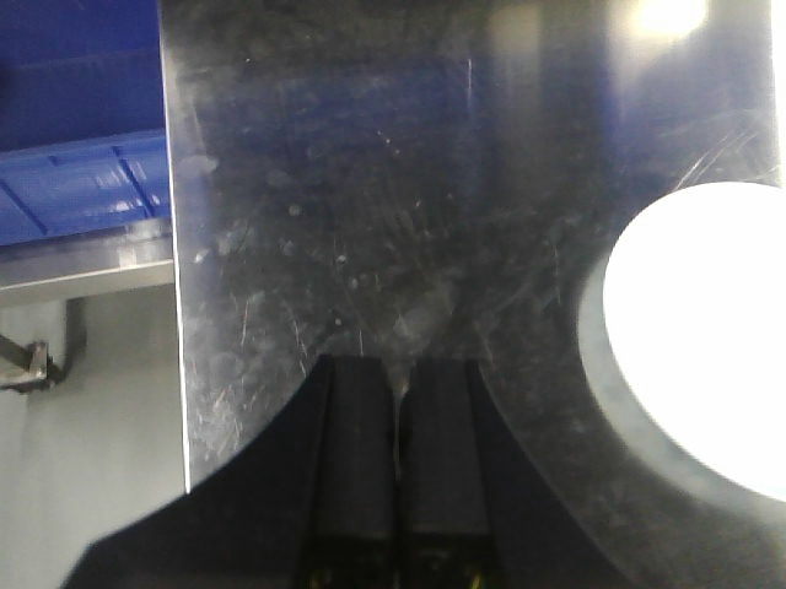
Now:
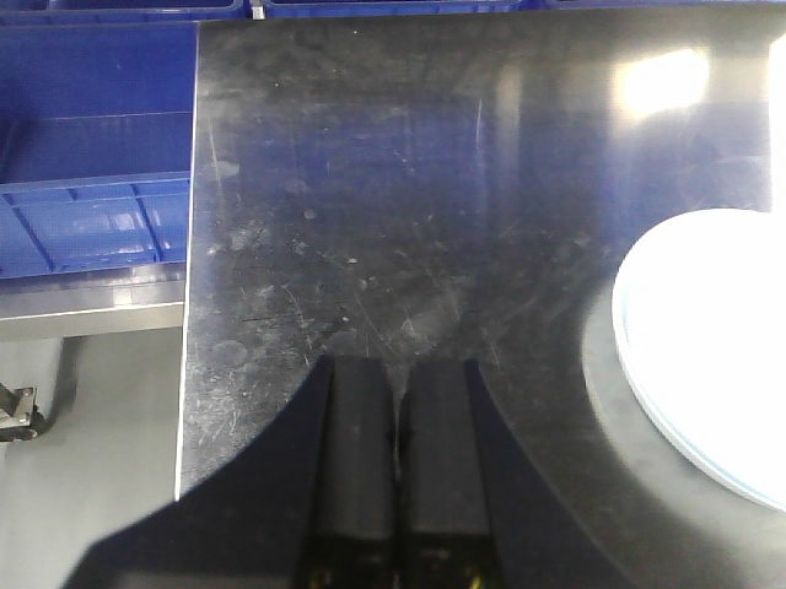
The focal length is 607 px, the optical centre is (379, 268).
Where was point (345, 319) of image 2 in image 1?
[338, 322]
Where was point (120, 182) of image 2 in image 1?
[100, 145]
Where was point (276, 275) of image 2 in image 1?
[266, 279]
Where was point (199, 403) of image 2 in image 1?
[201, 418]
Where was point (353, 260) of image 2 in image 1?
[342, 258]
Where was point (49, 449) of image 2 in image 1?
[68, 397]
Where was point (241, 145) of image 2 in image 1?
[217, 135]
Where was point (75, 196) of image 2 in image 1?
[56, 162]
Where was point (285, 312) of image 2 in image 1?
[278, 318]
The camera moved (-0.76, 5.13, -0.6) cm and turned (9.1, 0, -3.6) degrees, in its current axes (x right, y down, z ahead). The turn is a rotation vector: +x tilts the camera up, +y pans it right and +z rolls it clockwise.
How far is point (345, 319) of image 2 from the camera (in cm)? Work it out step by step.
Match in image 1: (338, 322)
Lens distortion: small
Corrected for the turn = (338, 322) rotated by (-9.1, 0, 3.6) degrees = (330, 419)
Parallax in y = 419 − 319 = 100 px
Pixels from centre = 419 − 268 = 151 px
Depth = (focal length × move down − pixels from centre × move ahead) / parallax = (607 × 5.13 − 151 × (-0.6)) / 100 = (3113.91 − (-90.6)) / 100 = 3204.51 / 100 = 32.0 cm
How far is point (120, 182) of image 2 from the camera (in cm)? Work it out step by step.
Match in image 1: (100, 145)
Lens distortion: small
Corrected for the turn = (100, 145) rotated by (-9.1, 0, 3.6) degrees = (111, 226)
Parallax in y = 226 − 182 = 44 px
Pixels from centre = 226 − 268 = -42 px
Depth = (focal length × move down − pixels from centre × move ahead) / parallax = (607 × 5.13 − (-42) × (-0.6)) / 44 = (3113.91 − 25.2) / 44 = 3088.71 / 44 = 70.2 cm
